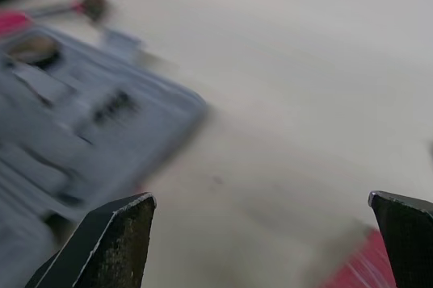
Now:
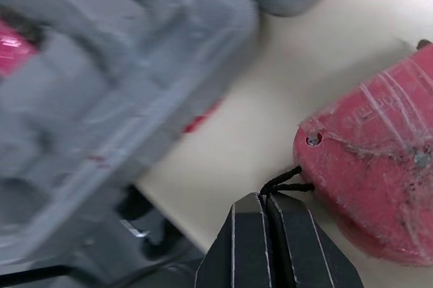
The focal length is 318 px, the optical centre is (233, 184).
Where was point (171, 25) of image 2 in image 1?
[0, 242]
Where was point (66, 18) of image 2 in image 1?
out of view
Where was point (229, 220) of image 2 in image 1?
on the gripper
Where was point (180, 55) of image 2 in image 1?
[3, 264]
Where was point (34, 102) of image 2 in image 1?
out of view
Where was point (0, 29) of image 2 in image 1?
out of view
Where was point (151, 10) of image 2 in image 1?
out of view
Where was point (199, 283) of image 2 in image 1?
on the gripper
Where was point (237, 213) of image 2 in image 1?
on the gripper
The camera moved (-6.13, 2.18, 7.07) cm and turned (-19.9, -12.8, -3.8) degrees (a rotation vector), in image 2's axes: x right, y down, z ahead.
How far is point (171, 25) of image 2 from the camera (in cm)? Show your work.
Match in image 1: (0, 242)
Lens distortion: small
With the camera's turn undone = (0, 242) rotated by (19.9, 12.8, 3.8) degrees = (95, 118)
Disparity in y = 118 − 25 = 93 px
Pixels from centre = 118 − 184 = -66 px
Depth = (focal length × move down − pixels from centre × move ahead) / disparity = (318 × 2.18 − (-66) × 7.07) / 93 = (693.24 − (-466.62)) / 93 = 1159.86 / 93 = 12.5 cm
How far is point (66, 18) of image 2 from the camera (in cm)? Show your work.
Match in image 1: out of view, so can't triangulate
Depth by eye ≈ 13.5 cm
